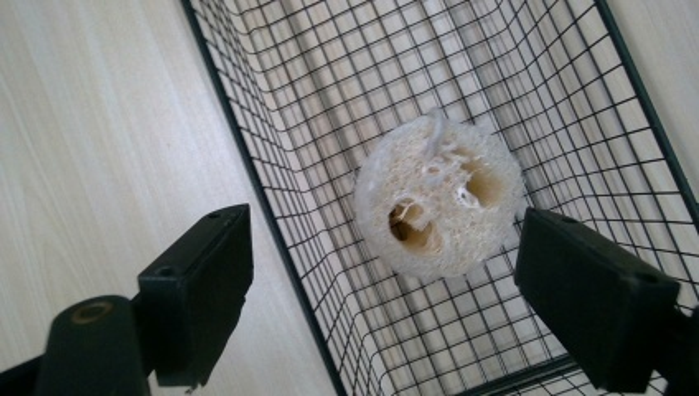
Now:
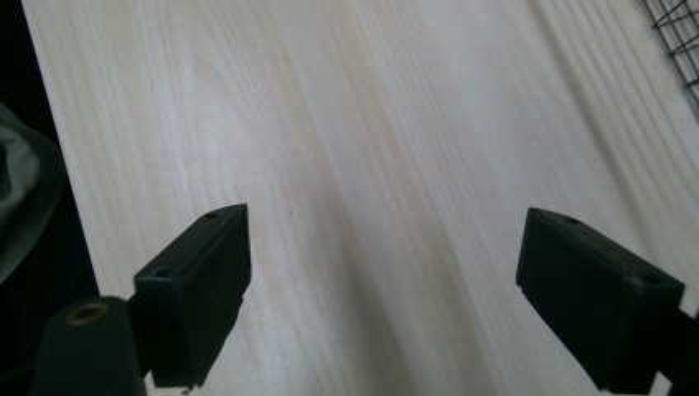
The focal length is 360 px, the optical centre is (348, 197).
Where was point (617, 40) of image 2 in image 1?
[331, 292]
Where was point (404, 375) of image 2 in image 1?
out of view
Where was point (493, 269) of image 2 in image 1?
out of view
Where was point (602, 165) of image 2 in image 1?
[320, 375]
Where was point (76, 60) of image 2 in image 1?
out of view
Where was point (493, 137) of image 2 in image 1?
[254, 356]
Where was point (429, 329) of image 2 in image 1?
out of view
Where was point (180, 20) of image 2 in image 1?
[56, 272]
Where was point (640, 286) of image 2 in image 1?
on the gripper
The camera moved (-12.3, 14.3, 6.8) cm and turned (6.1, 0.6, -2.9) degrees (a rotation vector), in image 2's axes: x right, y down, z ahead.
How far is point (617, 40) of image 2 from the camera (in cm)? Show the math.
In image 1: (331, 292)
Lens distortion: small
Without the rotation = (331, 292) rotated by (-6.1, -0.6, 2.9) degrees = (321, 333)
Disparity in x = 321 - 617 = -296 px
Pixels from centre = 321 - 348 = -27 px
Depth = (focal length × move right - pixels from centre × move ahead) / disparity = (360 × (-12.3) - (-27) × 6.8) / (-296) = (-4428 - (-183.6)) / (-296) = -4244.4 / (-296) = 14.3 cm
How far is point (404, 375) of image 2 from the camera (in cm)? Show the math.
In image 1: out of view, so can't triangulate
Estimated depth ≈ 13.3 cm
